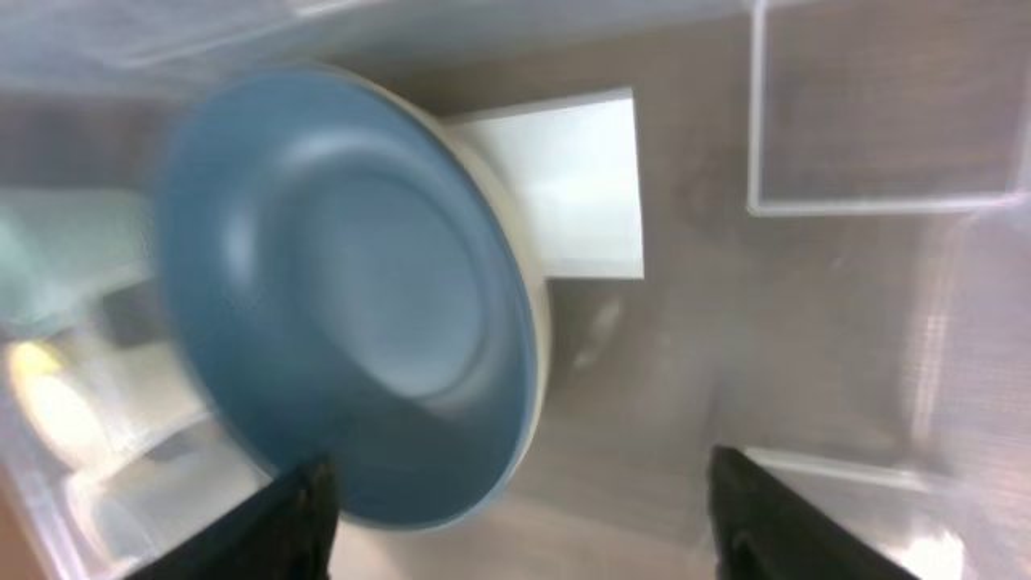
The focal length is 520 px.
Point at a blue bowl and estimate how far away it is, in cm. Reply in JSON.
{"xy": [345, 289], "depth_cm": 26.8}
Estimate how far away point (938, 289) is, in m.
0.170
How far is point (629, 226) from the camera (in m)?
0.208
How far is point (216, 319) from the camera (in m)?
0.274
